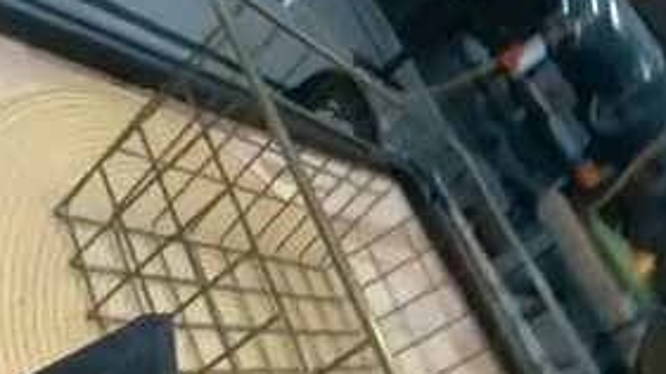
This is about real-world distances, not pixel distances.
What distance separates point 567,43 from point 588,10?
18.0 cm

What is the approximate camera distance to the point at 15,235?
0.303 metres

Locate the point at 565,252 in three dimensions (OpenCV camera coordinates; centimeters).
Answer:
(60.4, 17.0, 198.2)

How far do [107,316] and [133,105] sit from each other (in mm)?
156

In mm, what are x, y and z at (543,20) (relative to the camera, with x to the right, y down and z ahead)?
(1005, -792, 3664)

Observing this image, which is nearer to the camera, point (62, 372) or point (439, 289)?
point (62, 372)

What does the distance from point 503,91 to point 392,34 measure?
63.8cm

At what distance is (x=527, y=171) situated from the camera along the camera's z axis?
11.844 ft

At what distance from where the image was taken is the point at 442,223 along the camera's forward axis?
32.81 inches

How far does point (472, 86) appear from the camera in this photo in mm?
3730

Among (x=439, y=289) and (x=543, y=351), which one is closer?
(x=439, y=289)

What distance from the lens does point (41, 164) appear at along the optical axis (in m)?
0.340

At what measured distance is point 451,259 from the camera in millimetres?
786

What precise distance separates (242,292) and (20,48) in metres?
0.168

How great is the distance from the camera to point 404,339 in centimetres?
57.1

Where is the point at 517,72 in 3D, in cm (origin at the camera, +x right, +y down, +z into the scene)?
(88.5, -54.7, 367.9)

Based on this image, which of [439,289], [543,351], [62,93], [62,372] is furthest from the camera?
[543,351]

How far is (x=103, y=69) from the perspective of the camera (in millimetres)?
431

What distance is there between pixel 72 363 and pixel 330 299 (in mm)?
422

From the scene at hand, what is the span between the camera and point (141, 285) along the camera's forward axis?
1.133 ft

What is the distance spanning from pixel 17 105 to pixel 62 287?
9.6 cm

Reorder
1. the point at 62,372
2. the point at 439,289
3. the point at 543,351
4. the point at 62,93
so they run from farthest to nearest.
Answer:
the point at 543,351 > the point at 439,289 > the point at 62,93 > the point at 62,372
